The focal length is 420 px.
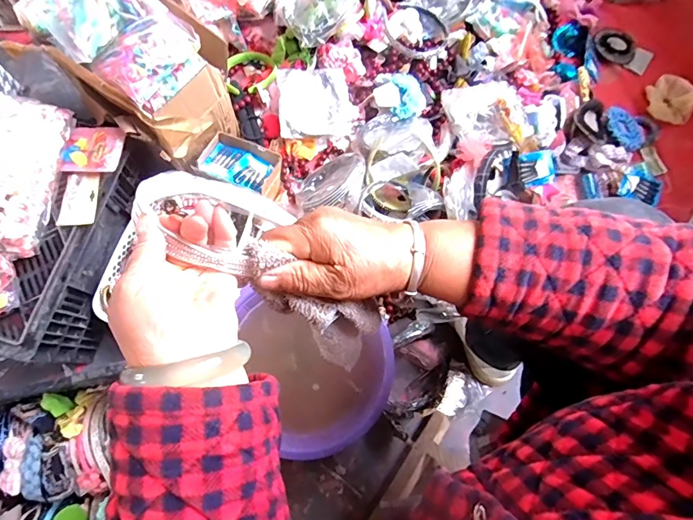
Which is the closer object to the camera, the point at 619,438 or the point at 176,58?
the point at 619,438

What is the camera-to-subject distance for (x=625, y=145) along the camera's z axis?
888mm

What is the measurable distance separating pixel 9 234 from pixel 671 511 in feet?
2.336

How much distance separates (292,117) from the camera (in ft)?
2.706

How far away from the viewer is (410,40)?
916mm

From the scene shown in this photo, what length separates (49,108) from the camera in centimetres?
58.1

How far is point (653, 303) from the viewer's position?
280 millimetres

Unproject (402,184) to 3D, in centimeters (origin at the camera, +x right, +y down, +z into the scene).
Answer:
(9.8, -13.8, 77.4)

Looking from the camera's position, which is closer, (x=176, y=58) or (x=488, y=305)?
(x=488, y=305)

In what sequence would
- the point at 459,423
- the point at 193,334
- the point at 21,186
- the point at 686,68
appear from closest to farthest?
the point at 193,334, the point at 21,186, the point at 459,423, the point at 686,68

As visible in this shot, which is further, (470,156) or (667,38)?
(667,38)

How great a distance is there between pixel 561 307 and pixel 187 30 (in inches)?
24.48

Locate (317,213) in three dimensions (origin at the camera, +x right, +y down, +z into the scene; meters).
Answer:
(-0.021, -0.032, 0.290)

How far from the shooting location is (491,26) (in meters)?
0.934

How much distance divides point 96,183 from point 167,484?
1.886 ft

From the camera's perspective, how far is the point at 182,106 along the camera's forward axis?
625 mm

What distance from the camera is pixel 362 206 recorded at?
742 mm

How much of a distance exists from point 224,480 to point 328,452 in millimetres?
454

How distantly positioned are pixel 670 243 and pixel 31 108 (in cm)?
73.9

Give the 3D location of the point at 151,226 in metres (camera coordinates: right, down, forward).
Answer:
(-0.128, -0.022, 0.263)

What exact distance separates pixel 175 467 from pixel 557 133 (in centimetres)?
89.6

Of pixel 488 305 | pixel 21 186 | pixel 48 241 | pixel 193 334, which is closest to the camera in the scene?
pixel 193 334

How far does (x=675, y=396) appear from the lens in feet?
0.766
